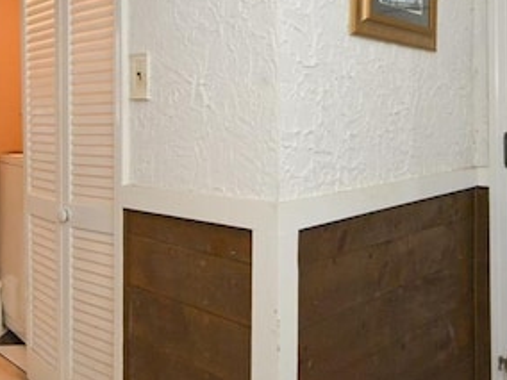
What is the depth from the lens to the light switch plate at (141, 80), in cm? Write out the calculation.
Edge pixels: (140, 52), (139, 101)
Physical size across the view ~ 14.4 cm
Size in the image = sqrt((140 - 139)**2 + (101 - 52)**2) = 49 px
Focal length ~ 540 px
Depth = focal length * physical size / size in the image = 540 * 14.4 / 49 = 158.7 cm
